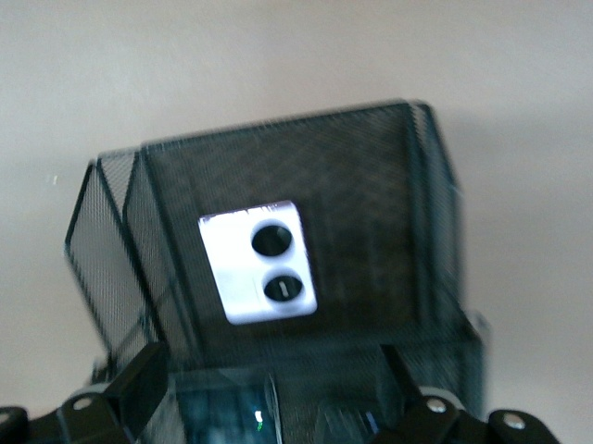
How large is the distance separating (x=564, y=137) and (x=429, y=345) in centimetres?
23.7

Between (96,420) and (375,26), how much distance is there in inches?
12.28

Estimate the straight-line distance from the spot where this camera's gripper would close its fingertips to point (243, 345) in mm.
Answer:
242

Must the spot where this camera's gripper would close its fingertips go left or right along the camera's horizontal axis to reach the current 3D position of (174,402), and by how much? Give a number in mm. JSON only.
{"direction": "left", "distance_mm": 82}

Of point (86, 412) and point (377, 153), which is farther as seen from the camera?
point (377, 153)

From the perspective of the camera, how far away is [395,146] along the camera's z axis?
318 millimetres

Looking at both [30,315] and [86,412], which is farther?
[30,315]

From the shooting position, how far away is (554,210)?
33.1 centimetres

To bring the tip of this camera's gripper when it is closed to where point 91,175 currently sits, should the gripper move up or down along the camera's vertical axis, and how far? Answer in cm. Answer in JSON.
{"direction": "up", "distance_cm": 9.4}

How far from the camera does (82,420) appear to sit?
9.8cm

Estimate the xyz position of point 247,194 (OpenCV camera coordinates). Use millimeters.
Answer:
(-48, -27, 337)

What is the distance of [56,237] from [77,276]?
0.560ft

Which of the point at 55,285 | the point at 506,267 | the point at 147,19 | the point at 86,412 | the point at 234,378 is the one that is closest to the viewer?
the point at 86,412

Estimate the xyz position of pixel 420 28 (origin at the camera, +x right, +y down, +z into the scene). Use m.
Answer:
(0.099, -0.159, 0.289)

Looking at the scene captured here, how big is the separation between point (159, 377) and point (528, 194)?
0.337 m

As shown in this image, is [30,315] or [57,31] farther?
[30,315]

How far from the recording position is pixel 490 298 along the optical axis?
0.364m

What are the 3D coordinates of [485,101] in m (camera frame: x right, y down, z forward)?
(0.160, -0.105, 0.304)

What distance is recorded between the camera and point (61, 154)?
33.5cm

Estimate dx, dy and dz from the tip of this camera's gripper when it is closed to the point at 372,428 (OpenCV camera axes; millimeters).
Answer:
(61, 82, 81)

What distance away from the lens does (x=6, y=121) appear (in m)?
0.328

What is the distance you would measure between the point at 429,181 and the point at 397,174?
6.4cm

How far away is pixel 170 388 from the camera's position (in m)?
0.250

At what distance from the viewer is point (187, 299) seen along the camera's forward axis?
1.232 feet

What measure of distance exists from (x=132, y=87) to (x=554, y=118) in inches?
14.50

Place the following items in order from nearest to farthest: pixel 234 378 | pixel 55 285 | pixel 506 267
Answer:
pixel 234 378 → pixel 506 267 → pixel 55 285

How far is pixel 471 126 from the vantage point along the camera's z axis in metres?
0.311
